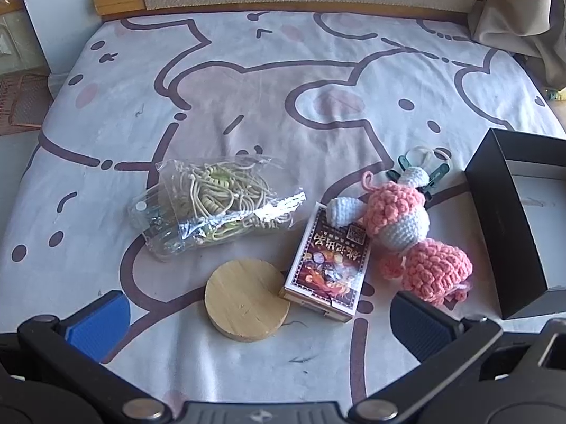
If this photo were cut into a left photo and a right photo, which one, right or left, would the pink crochet doll mostly fit into? right
Before grasping, the arm should get the pink crochet doll into the image centre. Should the camera yaw left or right? right
